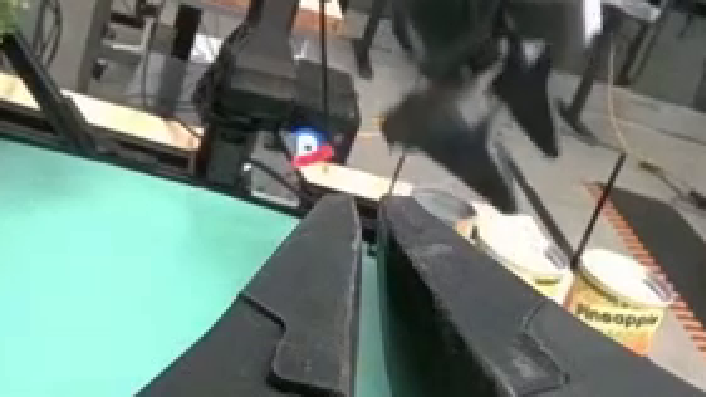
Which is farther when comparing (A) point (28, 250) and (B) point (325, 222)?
(A) point (28, 250)

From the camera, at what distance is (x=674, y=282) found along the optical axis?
132.02 inches

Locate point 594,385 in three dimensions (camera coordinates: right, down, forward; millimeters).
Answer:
(18, 14, 63)

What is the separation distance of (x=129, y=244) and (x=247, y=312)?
0.64 meters

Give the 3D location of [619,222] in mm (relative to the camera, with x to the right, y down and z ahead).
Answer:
(1198, 98, 3780)

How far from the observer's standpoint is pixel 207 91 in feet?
2.60

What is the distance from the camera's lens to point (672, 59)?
15.699 ft

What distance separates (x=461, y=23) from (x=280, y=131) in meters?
0.42

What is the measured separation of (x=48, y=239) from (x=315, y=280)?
24.47 inches

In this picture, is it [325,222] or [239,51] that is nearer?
[325,222]

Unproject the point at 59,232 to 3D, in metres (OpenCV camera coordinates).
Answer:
(-0.242, 0.027, 0.663)

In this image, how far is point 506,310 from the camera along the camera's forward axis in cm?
7.5

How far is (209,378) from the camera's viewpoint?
0.06 meters

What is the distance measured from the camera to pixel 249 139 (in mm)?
812

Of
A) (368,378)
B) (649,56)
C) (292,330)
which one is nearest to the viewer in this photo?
(292,330)

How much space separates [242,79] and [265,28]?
0.170ft

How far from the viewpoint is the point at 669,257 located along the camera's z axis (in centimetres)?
357.0

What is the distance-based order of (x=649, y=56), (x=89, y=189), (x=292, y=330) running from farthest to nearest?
(x=649, y=56) > (x=89, y=189) > (x=292, y=330)

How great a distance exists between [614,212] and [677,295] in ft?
2.33

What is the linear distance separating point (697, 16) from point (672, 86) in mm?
433

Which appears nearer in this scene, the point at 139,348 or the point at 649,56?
the point at 139,348

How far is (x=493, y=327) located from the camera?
0.235ft

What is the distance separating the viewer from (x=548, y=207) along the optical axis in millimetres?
3503
